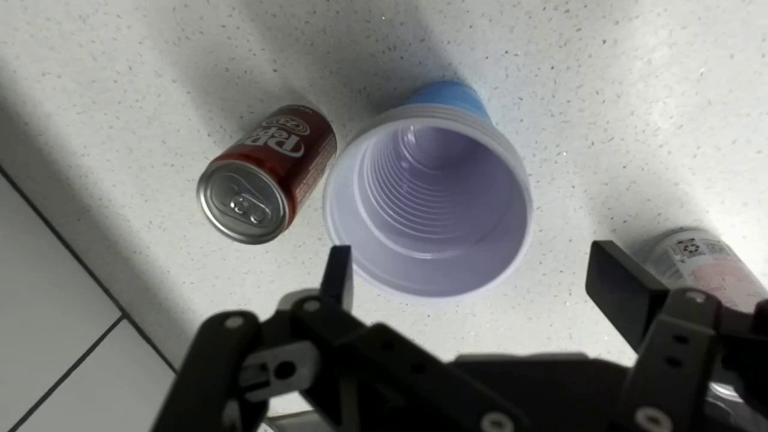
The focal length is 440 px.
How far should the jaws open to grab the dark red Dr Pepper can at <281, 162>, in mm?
Around 54 millimeters

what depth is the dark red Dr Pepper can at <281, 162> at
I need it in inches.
Around 9.9 inches

